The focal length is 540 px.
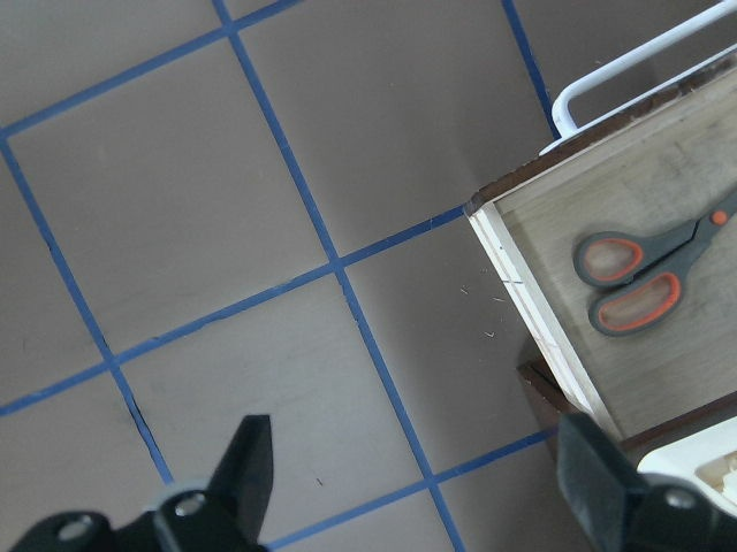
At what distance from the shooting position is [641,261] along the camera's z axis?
1.279 ft

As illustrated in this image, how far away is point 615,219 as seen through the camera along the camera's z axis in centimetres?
39.3

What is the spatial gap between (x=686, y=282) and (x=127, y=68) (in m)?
0.503

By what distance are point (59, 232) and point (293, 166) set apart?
23.1cm

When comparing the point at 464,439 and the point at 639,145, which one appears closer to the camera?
the point at 639,145

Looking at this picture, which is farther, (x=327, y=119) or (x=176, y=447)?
(x=176, y=447)

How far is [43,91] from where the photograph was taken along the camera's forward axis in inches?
19.39

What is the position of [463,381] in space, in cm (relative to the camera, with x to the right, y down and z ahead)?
(8.3, 10.4, 52.6)

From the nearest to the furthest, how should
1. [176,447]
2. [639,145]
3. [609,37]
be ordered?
1. [639,145]
2. [609,37]
3. [176,447]

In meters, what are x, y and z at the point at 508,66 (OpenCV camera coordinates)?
(0.119, -0.191, 0.490)

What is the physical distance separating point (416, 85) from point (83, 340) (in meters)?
0.400

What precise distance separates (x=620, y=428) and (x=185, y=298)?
39.4 centimetres

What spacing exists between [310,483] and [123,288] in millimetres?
265

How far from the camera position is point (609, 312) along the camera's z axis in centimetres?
39.5

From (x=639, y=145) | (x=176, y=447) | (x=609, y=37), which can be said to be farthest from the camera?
(x=176, y=447)

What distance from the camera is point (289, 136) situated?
1.632 feet

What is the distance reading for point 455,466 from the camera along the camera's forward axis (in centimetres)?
53.8

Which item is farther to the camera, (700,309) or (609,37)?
(609,37)

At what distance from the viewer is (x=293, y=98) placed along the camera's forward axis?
493 mm

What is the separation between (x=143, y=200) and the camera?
50.5 cm

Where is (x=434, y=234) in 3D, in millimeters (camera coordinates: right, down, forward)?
(53, -39, 509)

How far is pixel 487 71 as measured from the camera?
49.1 centimetres

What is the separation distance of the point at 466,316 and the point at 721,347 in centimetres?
20.9
